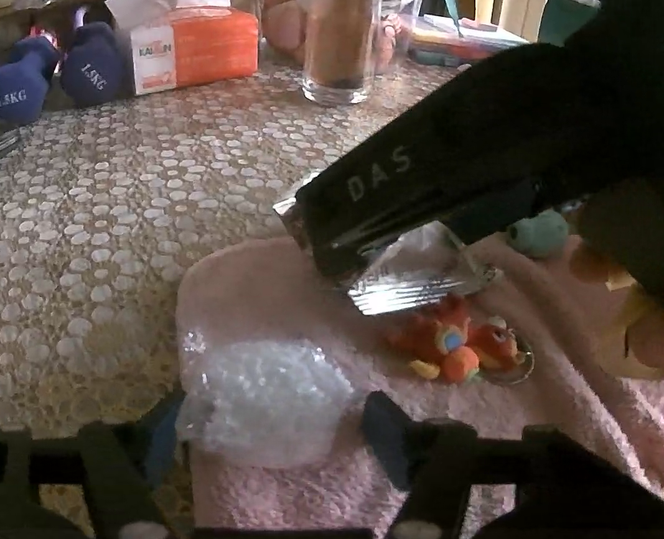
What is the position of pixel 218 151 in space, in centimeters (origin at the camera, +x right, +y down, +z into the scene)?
(-8.4, -8.9, 33.2)

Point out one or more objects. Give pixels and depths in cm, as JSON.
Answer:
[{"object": "orange plush keychain", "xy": [461, 347], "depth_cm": 18.7}, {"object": "pink towel", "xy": [604, 428], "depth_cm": 16.3}, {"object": "patterned tabletop", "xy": [44, 242], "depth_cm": 23.6}]

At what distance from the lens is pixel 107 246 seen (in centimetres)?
23.8

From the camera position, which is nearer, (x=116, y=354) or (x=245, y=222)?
(x=116, y=354)

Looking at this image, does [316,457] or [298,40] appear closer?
[316,457]

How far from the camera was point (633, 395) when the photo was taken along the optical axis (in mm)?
176

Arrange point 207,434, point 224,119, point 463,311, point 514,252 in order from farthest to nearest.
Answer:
1. point 224,119
2. point 514,252
3. point 463,311
4. point 207,434

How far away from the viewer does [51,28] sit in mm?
1306

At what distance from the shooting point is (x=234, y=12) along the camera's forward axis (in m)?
0.427

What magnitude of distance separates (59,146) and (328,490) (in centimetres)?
34.1

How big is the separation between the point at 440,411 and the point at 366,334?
0.048 m

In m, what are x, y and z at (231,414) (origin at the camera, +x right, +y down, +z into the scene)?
(-0.031, 0.045, 0.136)

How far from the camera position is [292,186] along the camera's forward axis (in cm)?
30.0

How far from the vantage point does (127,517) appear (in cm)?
5.7

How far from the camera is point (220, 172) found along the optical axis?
30.7 centimetres

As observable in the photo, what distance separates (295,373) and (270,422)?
0.018 meters

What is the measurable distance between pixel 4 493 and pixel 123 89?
0.437m

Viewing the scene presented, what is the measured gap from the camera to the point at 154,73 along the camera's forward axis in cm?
40.0
